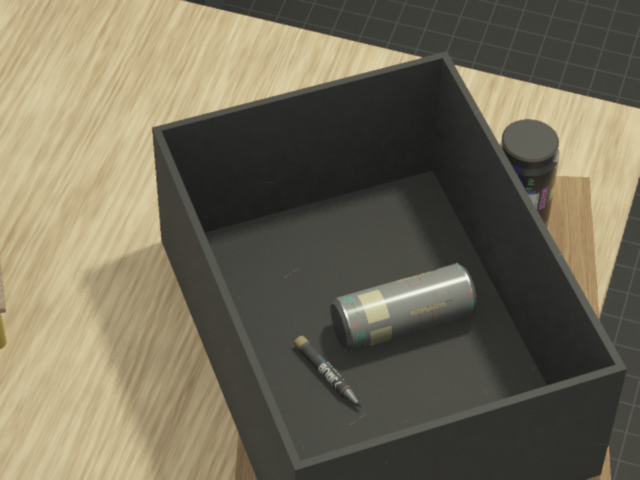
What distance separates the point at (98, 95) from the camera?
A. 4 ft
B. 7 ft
B. 7 ft
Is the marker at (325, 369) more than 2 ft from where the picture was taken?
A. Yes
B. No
A. Yes
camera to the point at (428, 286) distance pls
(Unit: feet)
6 ft.
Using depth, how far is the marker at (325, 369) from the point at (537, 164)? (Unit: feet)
1 ft.
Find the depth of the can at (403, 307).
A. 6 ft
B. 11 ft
A. 6 ft
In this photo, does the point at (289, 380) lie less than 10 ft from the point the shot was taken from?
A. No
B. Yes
B. Yes
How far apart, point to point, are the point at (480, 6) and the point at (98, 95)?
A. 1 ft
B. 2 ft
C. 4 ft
C. 4 ft
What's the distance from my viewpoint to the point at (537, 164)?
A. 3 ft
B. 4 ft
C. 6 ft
C. 6 ft
